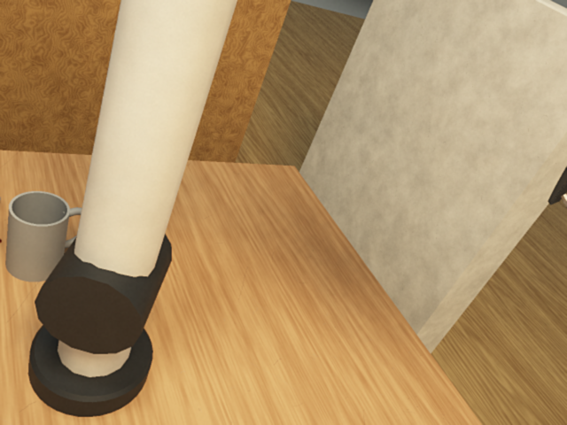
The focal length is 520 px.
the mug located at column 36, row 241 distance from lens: 609 millimetres
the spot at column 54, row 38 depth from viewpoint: 998 millimetres
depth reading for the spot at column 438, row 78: 1300 millimetres
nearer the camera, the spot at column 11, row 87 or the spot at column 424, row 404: the spot at column 424, row 404
